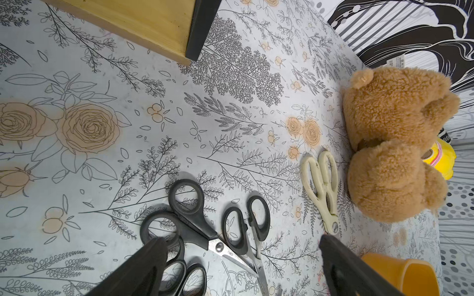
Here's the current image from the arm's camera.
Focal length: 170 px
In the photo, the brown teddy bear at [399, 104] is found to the right of the gripper.
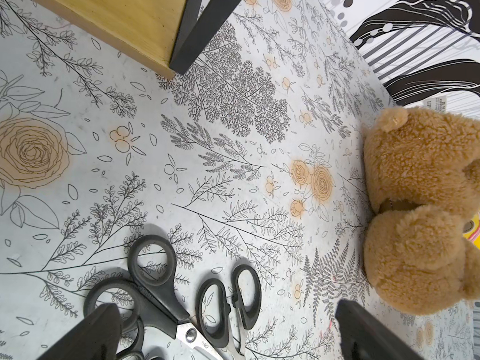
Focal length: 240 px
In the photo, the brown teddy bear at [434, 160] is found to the right of the gripper.
